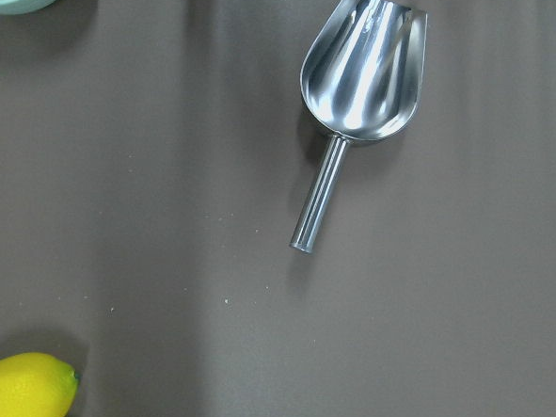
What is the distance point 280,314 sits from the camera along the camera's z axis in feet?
1.243

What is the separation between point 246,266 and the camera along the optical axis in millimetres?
379

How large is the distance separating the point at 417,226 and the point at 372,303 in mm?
79

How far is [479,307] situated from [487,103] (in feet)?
0.602

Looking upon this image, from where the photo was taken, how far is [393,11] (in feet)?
1.270

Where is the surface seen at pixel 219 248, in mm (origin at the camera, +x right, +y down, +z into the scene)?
(-51, 34, 378)

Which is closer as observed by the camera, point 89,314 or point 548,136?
point 89,314

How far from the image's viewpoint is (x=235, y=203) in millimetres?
380

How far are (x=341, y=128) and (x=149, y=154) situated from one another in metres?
0.167

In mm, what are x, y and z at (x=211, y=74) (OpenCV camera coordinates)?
(-59, -118, 384)

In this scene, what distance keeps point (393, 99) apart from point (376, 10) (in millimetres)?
84

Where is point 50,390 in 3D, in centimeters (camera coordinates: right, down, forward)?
(-16.9, 13.5, 32.0)

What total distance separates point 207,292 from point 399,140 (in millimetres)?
216

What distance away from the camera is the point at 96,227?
0.373 metres

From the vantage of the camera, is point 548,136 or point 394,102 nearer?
point 394,102

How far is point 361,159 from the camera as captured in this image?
388 mm

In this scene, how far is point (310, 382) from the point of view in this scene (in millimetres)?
378

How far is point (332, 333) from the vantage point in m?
0.381

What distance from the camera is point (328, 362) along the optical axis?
1.245 ft

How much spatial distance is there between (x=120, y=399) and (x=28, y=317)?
0.345 ft

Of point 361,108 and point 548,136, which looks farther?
point 548,136
